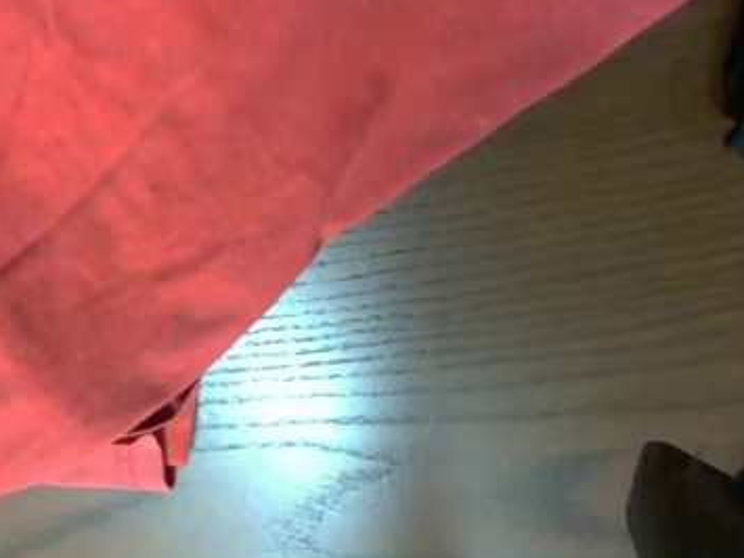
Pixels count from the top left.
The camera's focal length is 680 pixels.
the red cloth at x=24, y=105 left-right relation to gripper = left
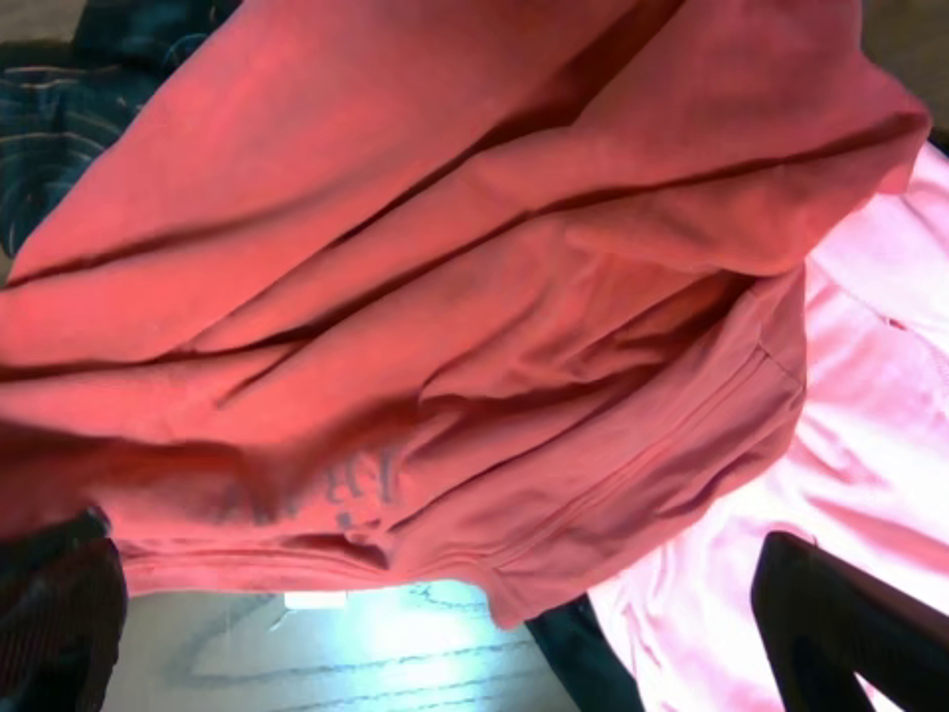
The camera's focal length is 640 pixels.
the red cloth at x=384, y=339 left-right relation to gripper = left
